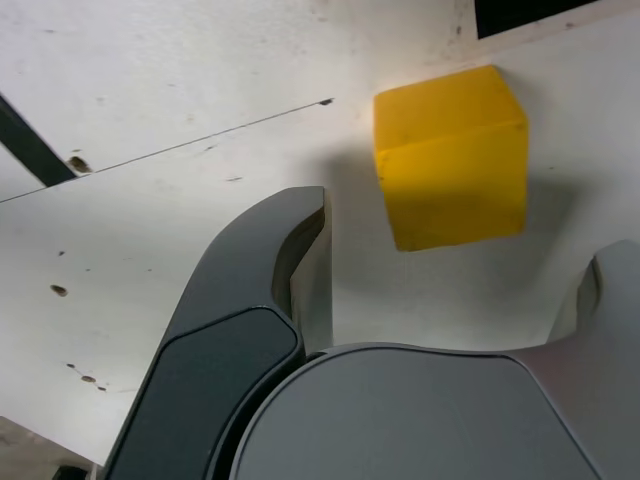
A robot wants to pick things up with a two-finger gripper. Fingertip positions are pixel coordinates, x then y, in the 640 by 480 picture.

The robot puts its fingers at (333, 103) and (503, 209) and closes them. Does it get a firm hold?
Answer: Yes

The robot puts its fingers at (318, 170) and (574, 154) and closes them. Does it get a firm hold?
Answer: Yes

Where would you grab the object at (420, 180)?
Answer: [[351, 164], [539, 123]]

